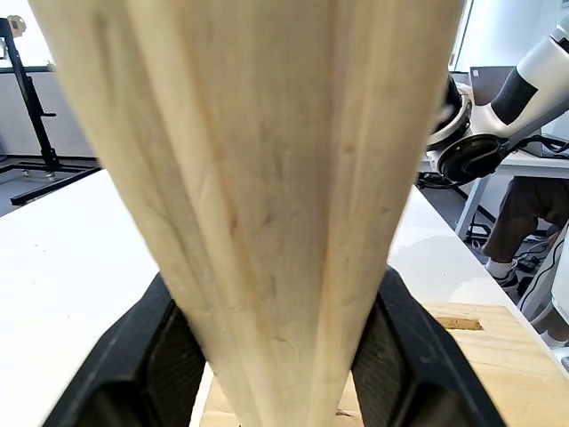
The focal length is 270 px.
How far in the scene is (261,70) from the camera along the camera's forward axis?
36 mm

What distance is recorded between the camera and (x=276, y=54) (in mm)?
35

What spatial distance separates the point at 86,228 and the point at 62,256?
0.231 ft

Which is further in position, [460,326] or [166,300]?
[460,326]

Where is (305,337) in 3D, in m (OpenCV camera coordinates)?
(0.005, 0.025, 0.064)

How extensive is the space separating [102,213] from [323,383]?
0.472 metres

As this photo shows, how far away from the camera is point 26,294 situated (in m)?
0.275

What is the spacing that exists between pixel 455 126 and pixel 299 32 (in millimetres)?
340

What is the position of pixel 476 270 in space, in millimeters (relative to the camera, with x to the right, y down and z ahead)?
(227, 45, 320)

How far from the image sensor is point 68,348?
0.224 m

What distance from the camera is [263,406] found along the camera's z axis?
8.1cm

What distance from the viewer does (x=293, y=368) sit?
7.0 cm

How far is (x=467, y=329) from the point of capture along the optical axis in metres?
0.243

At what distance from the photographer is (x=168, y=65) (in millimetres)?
35

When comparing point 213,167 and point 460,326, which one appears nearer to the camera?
point 213,167

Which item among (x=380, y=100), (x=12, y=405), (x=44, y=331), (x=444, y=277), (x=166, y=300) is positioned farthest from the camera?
(x=444, y=277)

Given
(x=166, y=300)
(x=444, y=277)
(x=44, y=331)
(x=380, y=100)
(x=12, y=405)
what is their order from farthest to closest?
(x=444, y=277), (x=44, y=331), (x=12, y=405), (x=166, y=300), (x=380, y=100)

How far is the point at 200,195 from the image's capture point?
0.045 metres

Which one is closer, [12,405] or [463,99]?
[12,405]

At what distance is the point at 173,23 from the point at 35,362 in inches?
11.30

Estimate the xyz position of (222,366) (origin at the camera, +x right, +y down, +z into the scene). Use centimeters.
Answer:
(-1.6, 3.6, 7.2)

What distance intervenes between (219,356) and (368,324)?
39mm

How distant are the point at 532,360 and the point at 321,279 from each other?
268 mm
